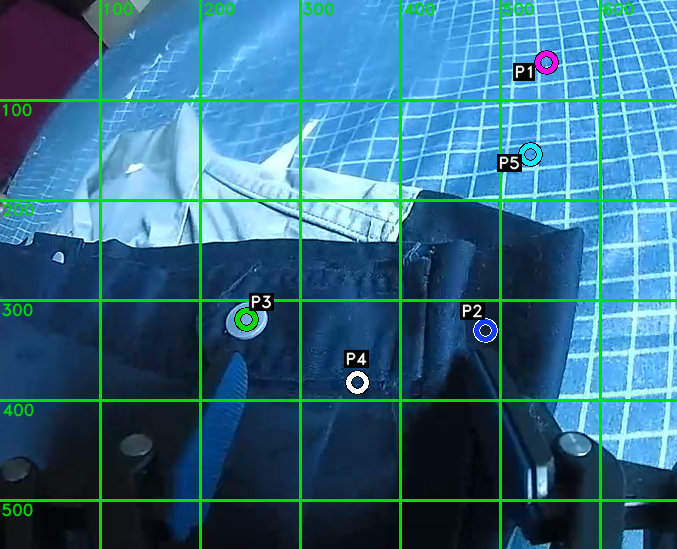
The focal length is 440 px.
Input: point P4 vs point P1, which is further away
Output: point P1
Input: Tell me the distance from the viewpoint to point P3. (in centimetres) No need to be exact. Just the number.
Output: 15
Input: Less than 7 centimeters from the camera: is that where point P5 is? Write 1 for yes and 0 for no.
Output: 0
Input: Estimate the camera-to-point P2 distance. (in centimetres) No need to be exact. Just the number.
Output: 12
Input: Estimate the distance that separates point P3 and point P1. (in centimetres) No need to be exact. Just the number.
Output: 17
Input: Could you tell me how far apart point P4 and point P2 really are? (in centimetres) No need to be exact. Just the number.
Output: 4
